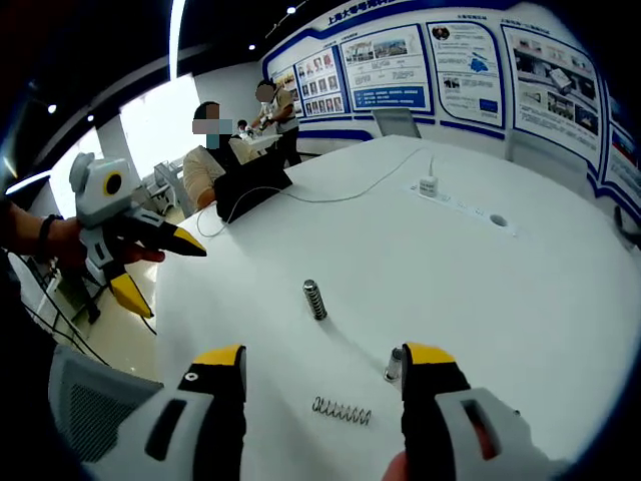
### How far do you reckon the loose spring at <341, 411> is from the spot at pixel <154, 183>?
14.8 ft

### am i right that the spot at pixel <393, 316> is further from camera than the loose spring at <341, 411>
Yes

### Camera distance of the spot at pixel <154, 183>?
9.6 ft

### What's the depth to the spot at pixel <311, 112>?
9.8 ft

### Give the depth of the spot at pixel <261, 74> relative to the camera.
10.7 ft

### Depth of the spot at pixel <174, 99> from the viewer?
8.1 ft

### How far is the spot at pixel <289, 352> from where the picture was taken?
0.7 ft

